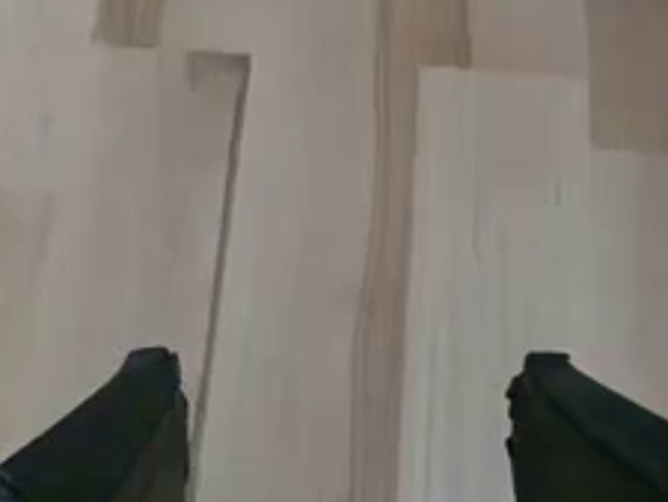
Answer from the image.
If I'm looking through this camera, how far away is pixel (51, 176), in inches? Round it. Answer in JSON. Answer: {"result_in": 9}
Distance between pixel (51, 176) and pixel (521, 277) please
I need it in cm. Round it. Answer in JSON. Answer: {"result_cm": 12}
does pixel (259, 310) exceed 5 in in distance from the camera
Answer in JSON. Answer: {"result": true}
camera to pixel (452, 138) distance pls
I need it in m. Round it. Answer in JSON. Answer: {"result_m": 0.24}
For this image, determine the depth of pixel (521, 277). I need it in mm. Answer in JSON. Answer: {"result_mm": 231}
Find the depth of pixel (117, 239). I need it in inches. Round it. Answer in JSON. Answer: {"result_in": 9}
